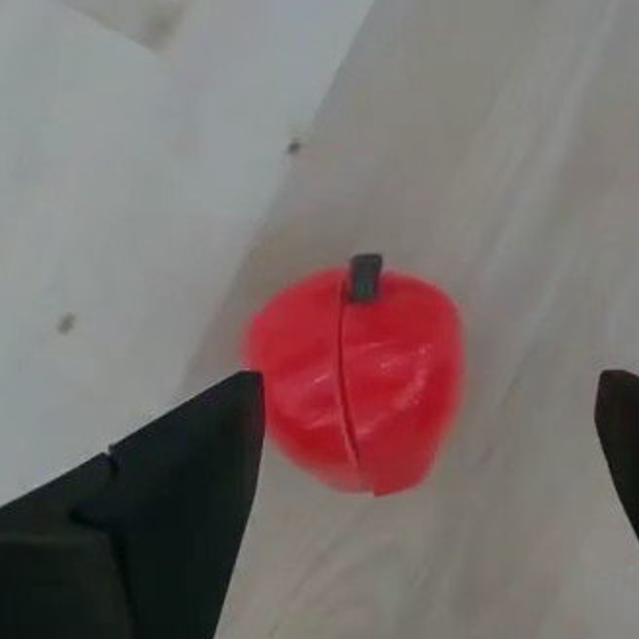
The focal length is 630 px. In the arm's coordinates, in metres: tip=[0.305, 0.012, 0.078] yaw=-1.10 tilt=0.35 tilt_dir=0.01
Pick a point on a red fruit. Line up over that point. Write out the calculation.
Red fruit: pixel (355, 336)
Spot straight below the gripper: (396, 369)
Gap right in the image ≈ -0.009 m
Gap up in the image ≈ 0.008 m
Image right, in the arm's axes = (cos(yaw), sin(yaw)) = (cos(-1.10), sin(-1.10)) = (0.454, -0.891)
Image up, in the arm's axes = (-sin(yaw), cos(yaw)) = (0.891, 0.454)
Move = gap right × image right + gap up × image up = -0.009 × (0.454, -0.891) + 0.008 × (0.891, 0.454) = (0.003, 0.012) m
Goal = tip + move = (0.305, 0.012) + (0.003, 0.012) = (0.308, 0.024) m
Distance to move = √(0.003² + 0.012²) = 0.012 m
Lined up already (within 0.02 m)? 0.012 < 0.02, so yes
